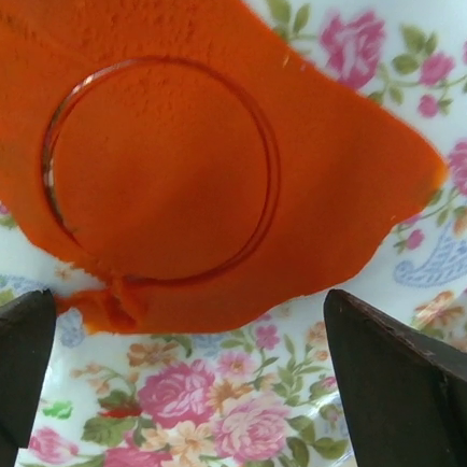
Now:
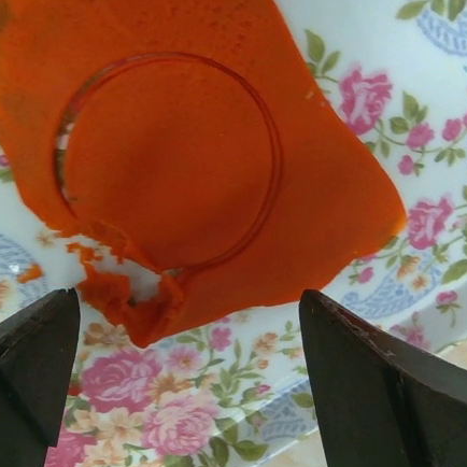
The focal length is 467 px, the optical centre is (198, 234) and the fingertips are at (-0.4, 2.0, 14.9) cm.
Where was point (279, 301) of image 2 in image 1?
[318, 287]
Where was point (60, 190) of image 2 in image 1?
[61, 225]
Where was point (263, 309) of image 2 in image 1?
[303, 299]
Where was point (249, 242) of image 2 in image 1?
[265, 234]
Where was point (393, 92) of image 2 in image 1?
[387, 28]
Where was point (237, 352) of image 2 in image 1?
[290, 348]
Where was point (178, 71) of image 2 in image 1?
[136, 79]
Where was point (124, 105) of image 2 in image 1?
[95, 128]
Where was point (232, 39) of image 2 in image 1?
[183, 28]
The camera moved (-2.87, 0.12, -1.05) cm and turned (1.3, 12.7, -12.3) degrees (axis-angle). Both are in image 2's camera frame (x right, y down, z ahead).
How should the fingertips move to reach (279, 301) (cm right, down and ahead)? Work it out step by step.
Match in image 1: (318, 287)
Lens distortion: small
Without the rotation = (318, 287) rotated by (-1.3, -12.7, 12.3) degrees = (198, 309)
Parallax in x = 198 - 279 = -81 px
Pixels from centre = 198 - 198 = 0 px
Depth = (focal length * move right - pixels from centre * move ahead) / parallax = (467 * (-2.87) - 0 * (-1.05)) / (-81) = (-1340.29 - 0) / (-81) = -1340.29 / (-81) = 16.5 cm
Right of the camera = (x - centre x) * depth / focal length = (279 - 198) * 16.5 / 467 = 2.9 cm
Down from the camera = (y - centre y) * depth / focal length = (301 - 234) * 16.5 / 467 = 2.4 cm
From the fingertips = (right, down, depth) - fingertips = (2.9, 2.4, 16.5) - (-0.4, 2.0, 14.9) = (3.3, 0.4, 1.6) cm
Between the fingers? maybe
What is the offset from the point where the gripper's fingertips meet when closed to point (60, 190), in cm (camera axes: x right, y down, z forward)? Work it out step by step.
Match in image 1: (61, 225)
Lens distortion: small
Without the rotation = (61, 225) rotated by (-1.3, -12.7, 12.3) degrees = (-56, 192)
Parallax in x = -56 - 60 = -116 px
Pixels from centre = -56 - 198 = -254 px
Depth = (focal length * move right - pixels from centre * move ahead) / parallax = (467 * (-2.87) - (-254) * (-1.05)) / (-116) = (-1340.29 - 266.7) / (-116) = -1606.99 / (-116) = 13.9 cm
Right of the camera = (x - centre x) * depth / focal length = (60 - 198) * 13.9 / 467 = -4.1 cm
Down from the camera = (y - centre y) * depth / focal length = (190 - 234) * 13.9 / 467 = -1.3 cm
From the fingertips = (right, down, depth) - fingertips = (-4.1, -1.3, 13.9) - (-0.4, 2.0, 14.9) = (-3.7, -3.3, -1.0) cm
Between the fingers? no
